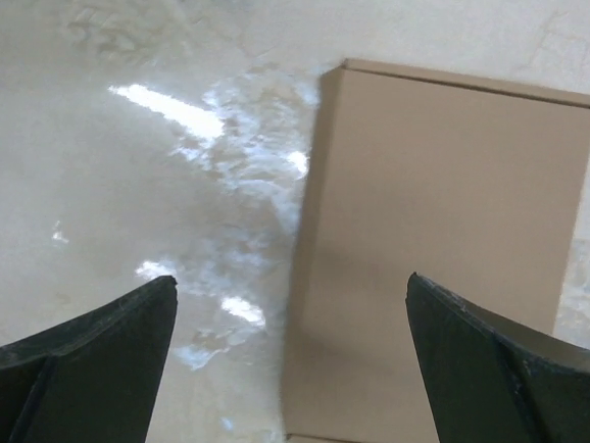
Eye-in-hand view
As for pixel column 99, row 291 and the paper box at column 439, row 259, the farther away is pixel column 99, row 291.
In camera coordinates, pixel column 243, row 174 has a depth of 23.4 cm.
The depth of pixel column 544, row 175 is 20.3 cm.
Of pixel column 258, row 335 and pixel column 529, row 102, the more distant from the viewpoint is pixel column 258, row 335.
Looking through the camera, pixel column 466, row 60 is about 23.2 cm away.
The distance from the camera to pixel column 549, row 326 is 21.0 cm.
